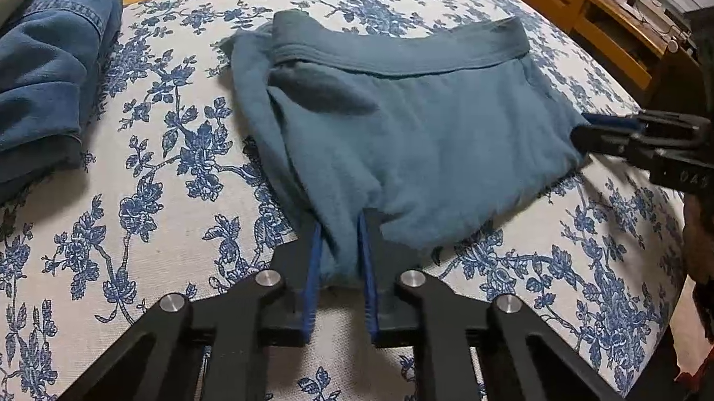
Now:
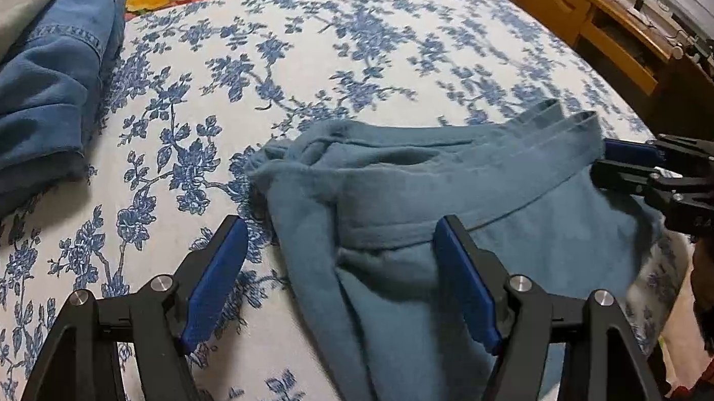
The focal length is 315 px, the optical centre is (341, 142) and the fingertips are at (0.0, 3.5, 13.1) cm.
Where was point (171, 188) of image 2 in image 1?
[179, 173]
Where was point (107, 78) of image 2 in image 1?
[104, 63]
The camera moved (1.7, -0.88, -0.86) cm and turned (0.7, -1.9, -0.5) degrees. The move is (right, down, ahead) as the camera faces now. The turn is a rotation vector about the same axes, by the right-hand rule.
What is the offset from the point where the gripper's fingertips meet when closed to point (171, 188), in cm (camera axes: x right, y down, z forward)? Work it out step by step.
Same point in image 1: (179, 173)
Lens distortion: too large to triangulate
Depth by eye: about 15.7 cm
Right of the camera: about -9.6 cm
Down from the camera: about 2.6 cm
Offset = (right, down, depth) - fingertips = (-9.6, 2.6, 15.7) - (0.0, 3.5, 13.1) = (-9.6, -0.9, 2.6) cm
Between the fingers? no
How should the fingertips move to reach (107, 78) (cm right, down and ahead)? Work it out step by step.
Same point in image 1: (104, 63)
Lens distortion: too large to triangulate
Depth by eye: about 20.7 cm
Right of the camera: about -19.8 cm
Down from the camera: about -5.4 cm
Offset = (right, down, depth) - fingertips = (-19.8, -5.4, 20.7) - (0.0, 3.5, 13.1) = (-19.8, -8.9, 7.6) cm
Between the fingers? no
